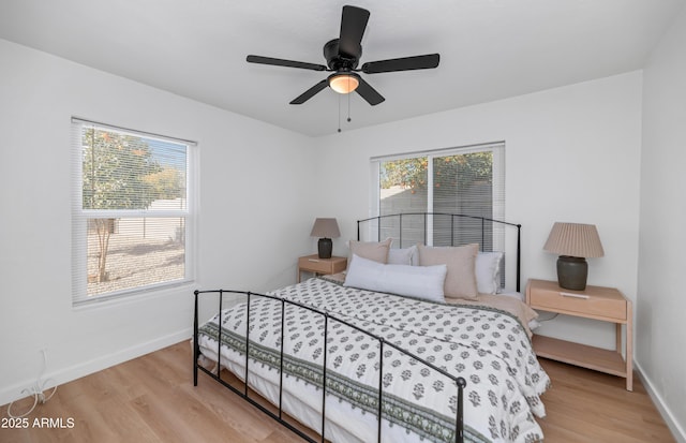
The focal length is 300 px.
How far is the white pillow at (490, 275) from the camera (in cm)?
268.8
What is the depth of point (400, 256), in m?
3.078
